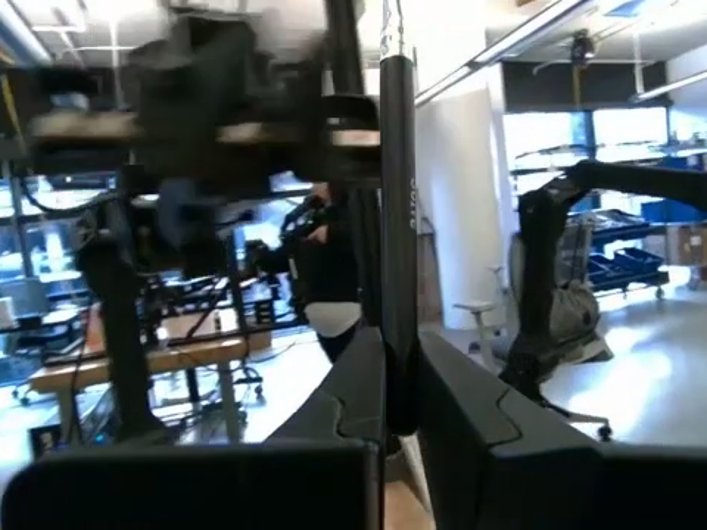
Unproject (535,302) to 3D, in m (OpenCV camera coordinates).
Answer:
(0.293, 0.061, 0.763)

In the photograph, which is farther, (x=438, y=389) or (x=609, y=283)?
(x=609, y=283)

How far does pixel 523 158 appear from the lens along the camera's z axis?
4975 millimetres

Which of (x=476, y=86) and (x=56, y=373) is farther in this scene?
(x=476, y=86)

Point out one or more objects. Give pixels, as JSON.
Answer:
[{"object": "paintbrush", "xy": [398, 221]}]

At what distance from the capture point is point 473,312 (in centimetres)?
225.6

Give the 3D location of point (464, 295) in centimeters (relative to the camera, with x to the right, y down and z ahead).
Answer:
(104.2, 28.4, 445.4)

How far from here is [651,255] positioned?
15.888 ft

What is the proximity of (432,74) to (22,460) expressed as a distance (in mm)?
4136

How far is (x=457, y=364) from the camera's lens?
0.276 ft

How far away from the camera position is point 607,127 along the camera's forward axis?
16.798ft

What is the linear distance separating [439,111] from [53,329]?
379.2 centimetres

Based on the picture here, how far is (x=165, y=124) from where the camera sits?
210 millimetres

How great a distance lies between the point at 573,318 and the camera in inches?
73.66

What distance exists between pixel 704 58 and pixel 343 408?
21.241 feet

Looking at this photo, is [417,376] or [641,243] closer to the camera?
[417,376]

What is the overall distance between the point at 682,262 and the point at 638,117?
165.1 centimetres

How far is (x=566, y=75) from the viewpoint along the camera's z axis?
16.680 feet
